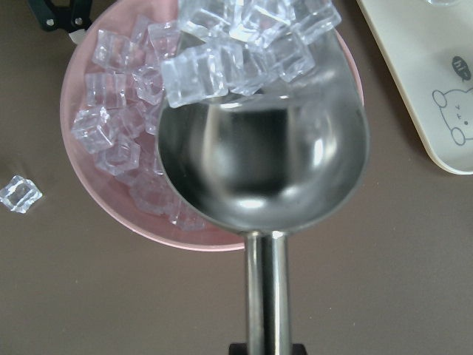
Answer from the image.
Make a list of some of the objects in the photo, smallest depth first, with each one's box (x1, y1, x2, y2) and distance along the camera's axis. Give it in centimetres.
- clear plastic ice cube: [178, 0, 236, 41], 14.5 cm
- clear plastic ice cube: [229, 0, 290, 48], 14.6 cm
- clear plastic ice cube: [161, 44, 228, 107], 14.6 cm
- clear plastic ice cube: [231, 46, 277, 96], 14.8 cm
- clear plastic ice cube: [290, 0, 341, 44], 14.8 cm
- clear plastic ice cube: [265, 33, 315, 82], 14.9 cm
- pink bowl: [60, 0, 363, 251], 23.3 cm
- clear plastic ice cube: [71, 106, 116, 154], 23.4 cm
- clear plastic ice cube: [95, 136, 140, 176], 25.1 cm
- clear plastic ice cube: [92, 30, 146, 72], 25.2 cm
- clear plastic ice cube: [148, 21, 180, 59], 25.3 cm
- clear plastic ice cube: [85, 72, 127, 109], 25.3 cm
- clear plastic ice cube: [168, 196, 206, 231], 25.8 cm
- clear plastic ice cube: [129, 172, 174, 215], 25.9 cm
- clear plastic ice cube: [133, 65, 163, 105], 25.9 cm
- clear plastic ice cube: [110, 102, 146, 138], 26.4 cm
- black clip: [28, 0, 92, 33], 27.6 cm
- clear plastic ice cube: [0, 175, 42, 214], 29.8 cm
- white tray: [357, 0, 473, 175], 35.4 cm

